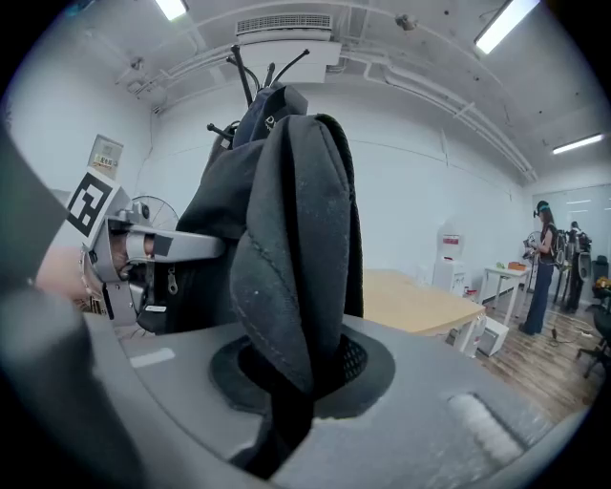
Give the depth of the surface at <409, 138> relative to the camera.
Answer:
4.3 feet
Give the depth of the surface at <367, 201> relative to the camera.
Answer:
4.4 feet
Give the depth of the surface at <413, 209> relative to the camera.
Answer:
4.4 feet
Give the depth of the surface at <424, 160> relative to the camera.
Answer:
4.3 feet
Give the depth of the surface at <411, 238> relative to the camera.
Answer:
4.4 feet
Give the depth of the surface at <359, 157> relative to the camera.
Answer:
4.4 feet
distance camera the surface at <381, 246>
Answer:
4.5 feet
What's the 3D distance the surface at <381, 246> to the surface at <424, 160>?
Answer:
4.0 feet
